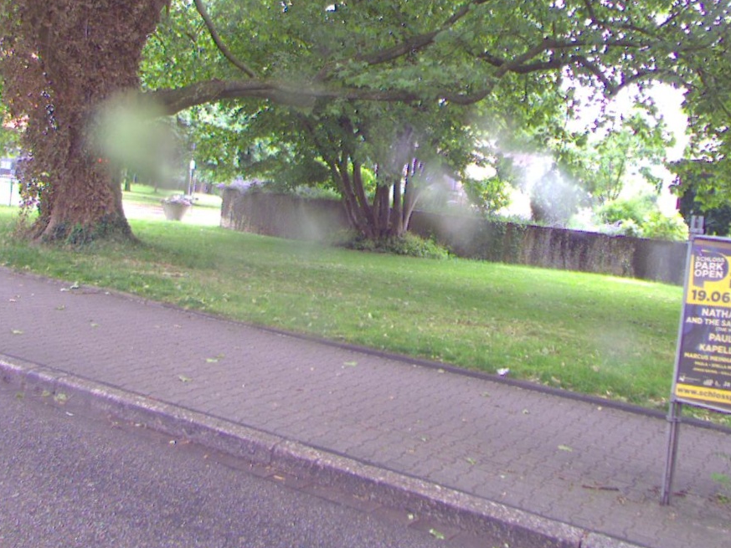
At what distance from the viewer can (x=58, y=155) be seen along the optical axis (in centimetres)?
1334

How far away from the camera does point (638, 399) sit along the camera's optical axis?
730 centimetres

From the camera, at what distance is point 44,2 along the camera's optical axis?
1134 centimetres

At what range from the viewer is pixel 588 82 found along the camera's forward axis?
58.1 feet

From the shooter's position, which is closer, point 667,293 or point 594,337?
point 594,337

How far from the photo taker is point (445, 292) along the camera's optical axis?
14869mm

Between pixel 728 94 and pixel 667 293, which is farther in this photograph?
pixel 667 293

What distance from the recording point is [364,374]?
7.52m

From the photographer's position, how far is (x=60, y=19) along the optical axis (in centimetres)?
1163

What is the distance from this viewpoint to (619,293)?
18.6 metres

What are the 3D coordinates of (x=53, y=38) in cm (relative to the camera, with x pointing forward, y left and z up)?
(1193, 462, 336)

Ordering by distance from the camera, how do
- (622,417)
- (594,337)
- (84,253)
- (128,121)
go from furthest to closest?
(128,121) > (84,253) > (594,337) > (622,417)

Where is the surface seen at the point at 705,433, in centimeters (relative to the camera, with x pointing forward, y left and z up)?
(662, -266, -120)

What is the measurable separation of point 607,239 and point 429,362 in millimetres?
18769

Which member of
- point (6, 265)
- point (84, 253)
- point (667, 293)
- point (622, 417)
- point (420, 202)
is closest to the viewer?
point (622, 417)

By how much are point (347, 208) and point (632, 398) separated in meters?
20.5

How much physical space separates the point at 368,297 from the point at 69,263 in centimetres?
435

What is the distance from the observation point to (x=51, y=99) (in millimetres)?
12419

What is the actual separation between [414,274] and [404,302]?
225 inches

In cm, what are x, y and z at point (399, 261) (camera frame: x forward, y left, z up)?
(2225, -91, 34)

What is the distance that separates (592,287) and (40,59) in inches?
505

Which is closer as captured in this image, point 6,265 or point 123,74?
point 6,265

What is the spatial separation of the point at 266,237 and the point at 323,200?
8.37 feet
